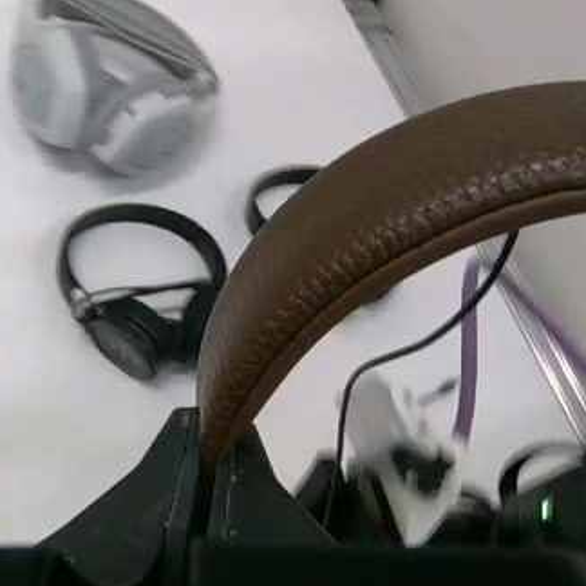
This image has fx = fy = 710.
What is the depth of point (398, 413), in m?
0.316
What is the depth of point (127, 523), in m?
0.088
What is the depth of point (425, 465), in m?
0.314
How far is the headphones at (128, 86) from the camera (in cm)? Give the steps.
Physical span ≈ 16.5 cm
Endpoints: (15, 39), (195, 114)
Span in pixels = √((195 - 15)² + (114 - 39)²) = 195 px
Depth = focal length · physical span / span in pixels = 710 · 16.5 / 195 = 60.1 cm
